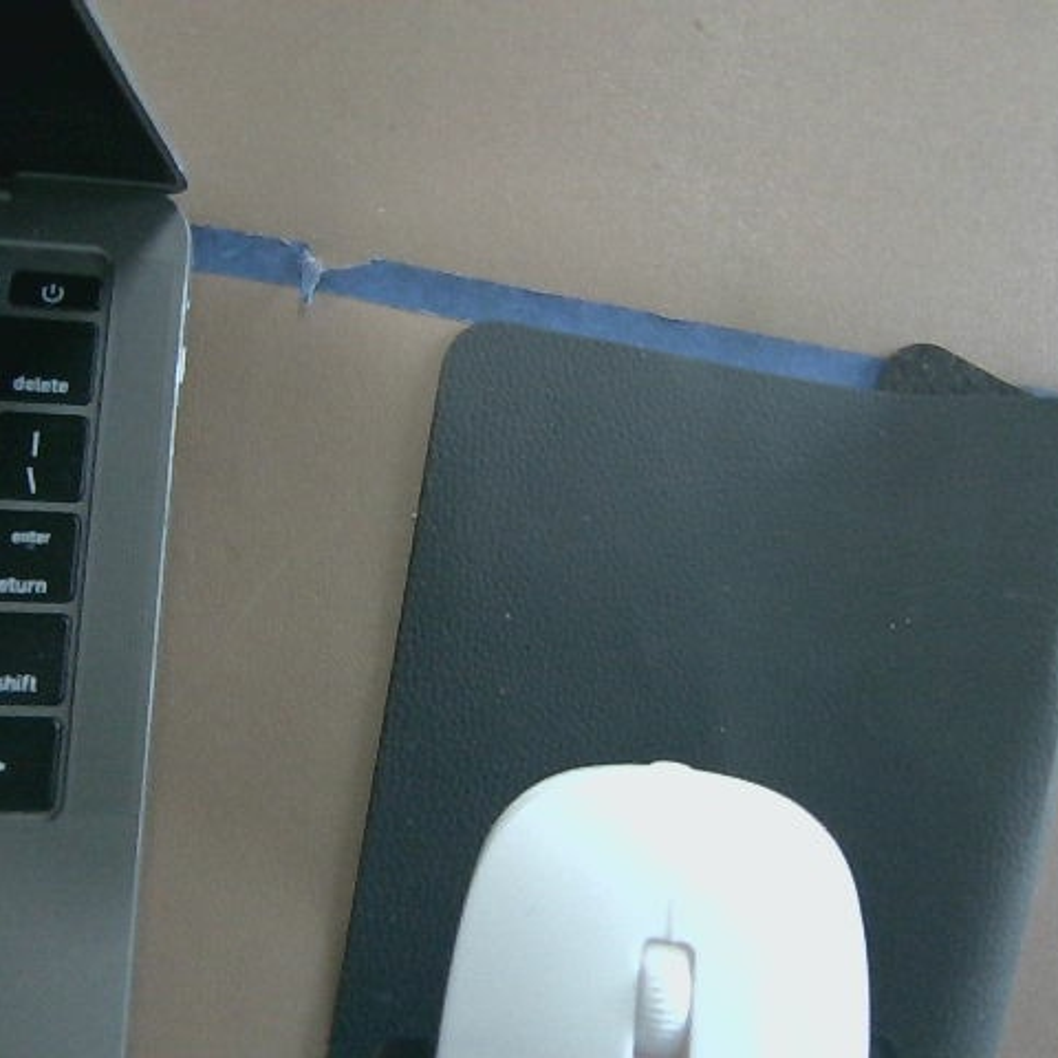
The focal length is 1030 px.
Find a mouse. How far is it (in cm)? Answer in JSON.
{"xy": [662, 909], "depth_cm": 12.9}
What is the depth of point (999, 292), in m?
0.24
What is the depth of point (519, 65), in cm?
22.8
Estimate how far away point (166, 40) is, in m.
0.22
